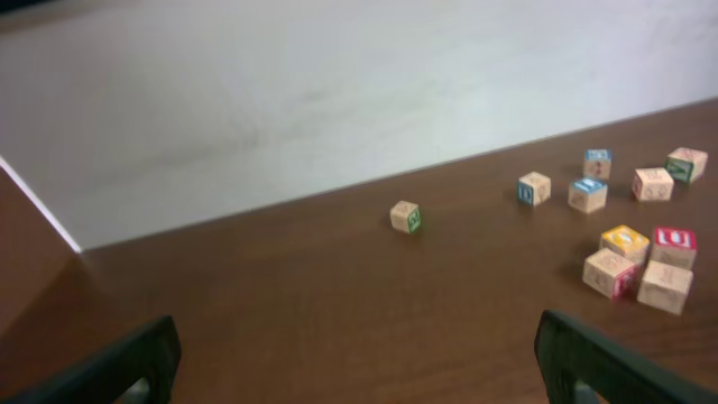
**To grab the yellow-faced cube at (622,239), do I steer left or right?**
right

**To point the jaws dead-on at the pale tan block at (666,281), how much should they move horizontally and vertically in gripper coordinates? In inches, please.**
10.7 in to the right; 5.1 in down

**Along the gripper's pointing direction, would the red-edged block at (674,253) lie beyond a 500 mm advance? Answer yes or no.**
no

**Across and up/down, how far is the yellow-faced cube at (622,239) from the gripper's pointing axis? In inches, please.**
10.6 in to the right; 4.9 in down

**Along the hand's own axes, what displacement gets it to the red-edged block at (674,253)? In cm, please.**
30.5 cm to the right; 12.5 cm down; 22.2 cm forward

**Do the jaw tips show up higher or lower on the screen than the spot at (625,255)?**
lower

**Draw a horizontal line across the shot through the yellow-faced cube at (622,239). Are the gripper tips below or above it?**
below

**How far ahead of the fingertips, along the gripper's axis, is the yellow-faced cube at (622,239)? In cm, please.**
approximately 24.6 cm

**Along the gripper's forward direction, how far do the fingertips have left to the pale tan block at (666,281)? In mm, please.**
approximately 185 mm

